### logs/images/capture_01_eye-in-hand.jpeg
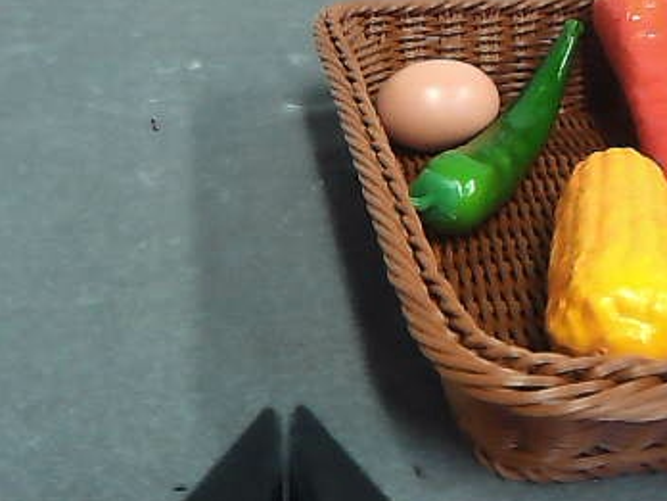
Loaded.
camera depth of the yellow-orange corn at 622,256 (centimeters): 28
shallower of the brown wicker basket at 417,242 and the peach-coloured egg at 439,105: brown wicker basket
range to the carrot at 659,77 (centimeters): 42
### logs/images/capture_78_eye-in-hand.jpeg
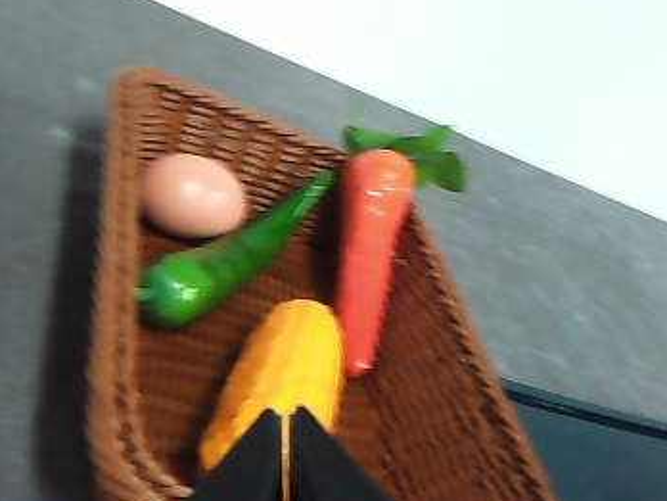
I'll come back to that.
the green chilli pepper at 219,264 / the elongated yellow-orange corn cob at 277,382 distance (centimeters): 9
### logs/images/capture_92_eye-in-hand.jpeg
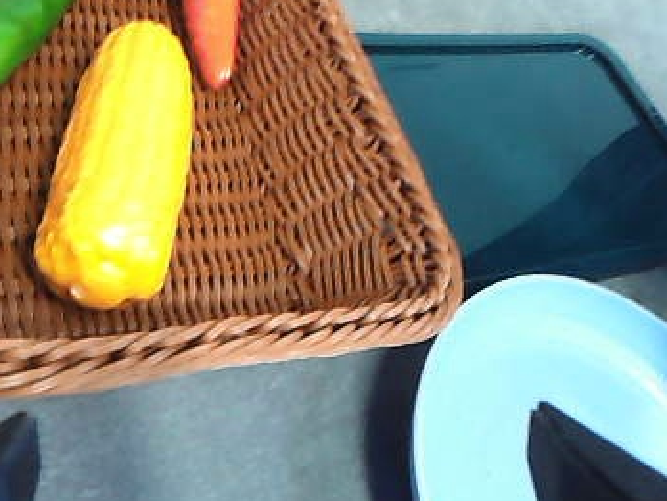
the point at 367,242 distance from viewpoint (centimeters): 34
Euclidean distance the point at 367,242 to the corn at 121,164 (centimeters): 10
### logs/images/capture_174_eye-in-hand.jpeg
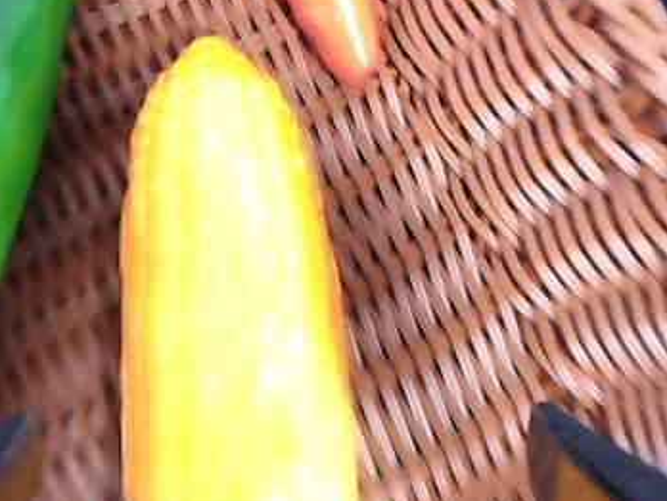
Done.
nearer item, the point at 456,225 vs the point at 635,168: point at 635,168
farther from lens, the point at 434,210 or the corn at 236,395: point at 434,210
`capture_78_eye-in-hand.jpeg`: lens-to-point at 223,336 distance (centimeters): 42
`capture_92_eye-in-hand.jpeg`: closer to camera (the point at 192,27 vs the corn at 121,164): corn at 121,164
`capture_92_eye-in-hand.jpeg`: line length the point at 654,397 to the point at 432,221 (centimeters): 17
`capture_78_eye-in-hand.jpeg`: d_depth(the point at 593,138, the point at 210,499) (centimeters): 89
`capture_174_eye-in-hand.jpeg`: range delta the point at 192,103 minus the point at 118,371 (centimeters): -3
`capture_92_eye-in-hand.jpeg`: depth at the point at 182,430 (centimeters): 32
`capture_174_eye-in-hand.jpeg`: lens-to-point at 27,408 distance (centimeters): 20
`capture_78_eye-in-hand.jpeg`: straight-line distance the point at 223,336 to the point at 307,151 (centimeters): 15
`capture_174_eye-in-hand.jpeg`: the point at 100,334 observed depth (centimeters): 21
